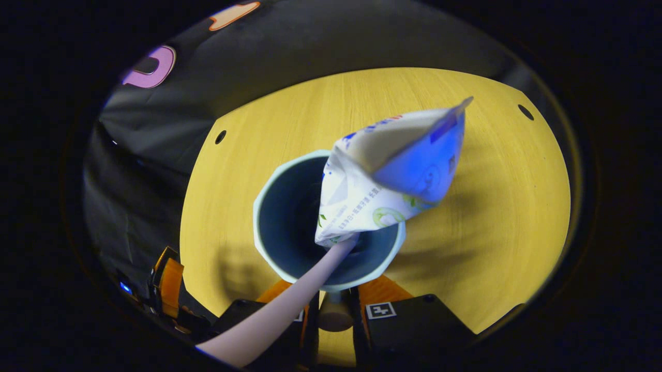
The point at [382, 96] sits 9.9 in from the camera.
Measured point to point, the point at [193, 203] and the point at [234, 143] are 8.4 in apart.
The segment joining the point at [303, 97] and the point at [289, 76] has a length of 3.7 in.
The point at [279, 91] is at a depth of 13.5 in.
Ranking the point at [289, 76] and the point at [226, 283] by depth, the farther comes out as the point at [289, 76].
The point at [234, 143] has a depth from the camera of 12.8 in.
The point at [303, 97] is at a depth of 12.1 in.
